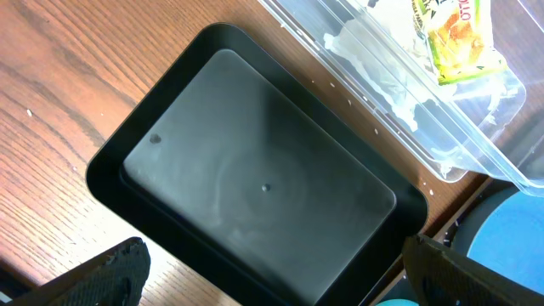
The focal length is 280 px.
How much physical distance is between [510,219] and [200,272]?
0.347 meters

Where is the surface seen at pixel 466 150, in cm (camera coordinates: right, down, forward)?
(16.3, -0.2, 23.2)

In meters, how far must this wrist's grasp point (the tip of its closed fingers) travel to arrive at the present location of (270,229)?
0.197

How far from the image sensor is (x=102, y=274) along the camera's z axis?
71mm

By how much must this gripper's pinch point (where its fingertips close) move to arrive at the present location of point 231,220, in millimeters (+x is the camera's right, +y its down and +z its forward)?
(-42, 35, 187)

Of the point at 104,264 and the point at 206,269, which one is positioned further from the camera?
the point at 206,269

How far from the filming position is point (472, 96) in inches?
11.76

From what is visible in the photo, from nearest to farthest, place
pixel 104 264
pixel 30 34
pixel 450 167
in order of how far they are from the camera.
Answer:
pixel 104 264
pixel 30 34
pixel 450 167

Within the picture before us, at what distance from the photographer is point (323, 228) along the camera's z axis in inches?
11.54

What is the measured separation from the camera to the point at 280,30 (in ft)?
0.899

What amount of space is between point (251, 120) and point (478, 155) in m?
0.198

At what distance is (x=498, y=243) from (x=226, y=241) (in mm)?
310

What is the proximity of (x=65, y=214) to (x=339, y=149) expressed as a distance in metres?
0.279

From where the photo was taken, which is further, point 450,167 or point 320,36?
point 450,167

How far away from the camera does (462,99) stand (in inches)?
11.72

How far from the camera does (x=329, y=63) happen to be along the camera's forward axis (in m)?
0.279

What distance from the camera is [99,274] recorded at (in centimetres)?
7.0

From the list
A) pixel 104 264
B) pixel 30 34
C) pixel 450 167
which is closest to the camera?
pixel 104 264

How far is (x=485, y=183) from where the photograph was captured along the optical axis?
0.308m

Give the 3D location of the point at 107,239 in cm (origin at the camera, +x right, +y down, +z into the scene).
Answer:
(-16.5, 8.5, 27.1)

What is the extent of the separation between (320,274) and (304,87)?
0.197 metres

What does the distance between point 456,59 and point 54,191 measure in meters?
0.399

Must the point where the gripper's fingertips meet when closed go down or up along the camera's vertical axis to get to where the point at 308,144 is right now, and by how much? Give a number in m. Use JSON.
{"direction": "up", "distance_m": 0.043}

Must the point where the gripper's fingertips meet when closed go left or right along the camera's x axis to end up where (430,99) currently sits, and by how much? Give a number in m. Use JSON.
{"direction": "right", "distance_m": 0.116}

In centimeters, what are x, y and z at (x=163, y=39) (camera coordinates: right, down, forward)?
(-10.6, -10.9, 26.3)

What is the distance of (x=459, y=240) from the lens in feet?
1.001

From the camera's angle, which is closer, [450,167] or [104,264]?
[104,264]
